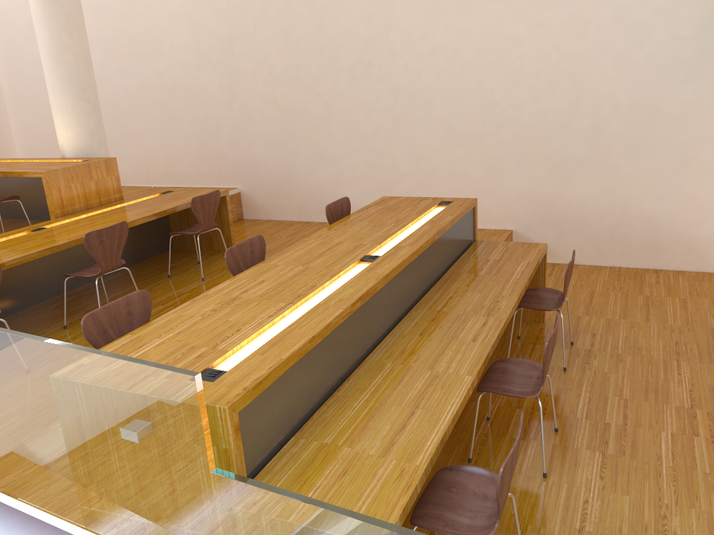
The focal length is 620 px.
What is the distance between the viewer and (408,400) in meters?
2.48

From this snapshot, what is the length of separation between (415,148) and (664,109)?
224 cm

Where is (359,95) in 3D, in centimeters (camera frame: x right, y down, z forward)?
(2, -175, 628)

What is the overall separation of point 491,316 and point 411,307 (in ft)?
1.49

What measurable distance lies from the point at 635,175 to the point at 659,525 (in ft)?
12.0

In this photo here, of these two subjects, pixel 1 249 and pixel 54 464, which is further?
pixel 1 249

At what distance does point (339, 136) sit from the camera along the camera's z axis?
6.51 metres

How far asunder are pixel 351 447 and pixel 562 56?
14.6 ft

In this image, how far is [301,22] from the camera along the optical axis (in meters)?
6.30

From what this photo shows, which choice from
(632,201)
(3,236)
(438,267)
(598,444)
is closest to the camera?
(598,444)

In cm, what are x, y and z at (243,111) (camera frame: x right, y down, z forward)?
(-126, -174, 689)

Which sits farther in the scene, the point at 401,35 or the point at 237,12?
the point at 237,12

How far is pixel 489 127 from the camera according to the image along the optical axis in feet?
19.2

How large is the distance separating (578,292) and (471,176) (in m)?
1.59

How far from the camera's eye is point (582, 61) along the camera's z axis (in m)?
5.35

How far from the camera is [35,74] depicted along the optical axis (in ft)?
26.3

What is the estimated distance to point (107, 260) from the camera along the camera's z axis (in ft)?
13.7

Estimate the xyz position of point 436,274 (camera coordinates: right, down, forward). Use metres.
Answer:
(0.49, 0.04, 3.85)

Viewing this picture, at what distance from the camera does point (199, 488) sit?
190cm

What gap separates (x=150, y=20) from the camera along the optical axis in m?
7.04

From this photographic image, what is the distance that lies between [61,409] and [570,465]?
2.27 meters

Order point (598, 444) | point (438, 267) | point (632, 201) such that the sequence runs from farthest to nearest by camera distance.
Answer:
point (632, 201)
point (438, 267)
point (598, 444)

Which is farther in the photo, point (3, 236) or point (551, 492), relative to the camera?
point (3, 236)
